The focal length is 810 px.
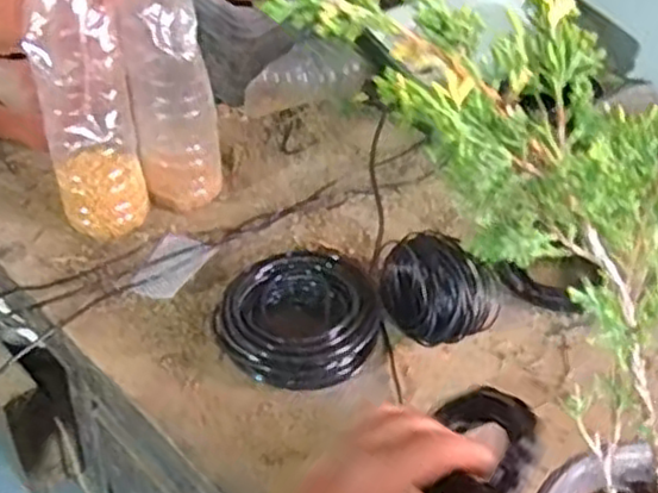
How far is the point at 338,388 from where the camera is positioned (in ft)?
1.680

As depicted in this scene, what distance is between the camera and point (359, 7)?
6.13 inches

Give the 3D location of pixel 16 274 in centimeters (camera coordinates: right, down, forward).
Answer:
(-21.7, 2.0, 58.8)

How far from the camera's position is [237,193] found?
669mm

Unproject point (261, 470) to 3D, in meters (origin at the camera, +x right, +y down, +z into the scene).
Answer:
(-0.039, 0.129, 0.473)

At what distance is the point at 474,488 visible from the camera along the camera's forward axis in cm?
41.1

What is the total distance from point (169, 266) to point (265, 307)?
0.086 meters

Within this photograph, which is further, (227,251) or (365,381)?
(227,251)

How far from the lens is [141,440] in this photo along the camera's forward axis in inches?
20.87

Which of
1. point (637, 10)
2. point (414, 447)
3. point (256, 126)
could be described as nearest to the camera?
point (414, 447)

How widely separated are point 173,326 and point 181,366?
0.037 meters

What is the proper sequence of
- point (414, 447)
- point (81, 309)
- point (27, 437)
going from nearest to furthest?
1. point (414, 447)
2. point (81, 309)
3. point (27, 437)

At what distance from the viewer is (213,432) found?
1.612ft

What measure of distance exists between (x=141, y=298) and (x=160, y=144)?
13.4 centimetres

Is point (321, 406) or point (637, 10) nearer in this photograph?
point (321, 406)

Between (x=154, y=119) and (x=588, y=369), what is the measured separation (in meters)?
0.365

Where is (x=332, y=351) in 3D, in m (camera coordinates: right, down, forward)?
(0.002, 0.066, 0.508)

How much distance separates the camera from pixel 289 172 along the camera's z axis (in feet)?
2.269

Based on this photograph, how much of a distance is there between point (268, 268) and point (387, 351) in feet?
0.316

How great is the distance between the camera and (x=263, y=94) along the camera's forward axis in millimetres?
691

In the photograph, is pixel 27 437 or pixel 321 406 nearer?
pixel 321 406

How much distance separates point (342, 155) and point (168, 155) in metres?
0.152

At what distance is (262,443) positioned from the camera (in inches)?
19.16
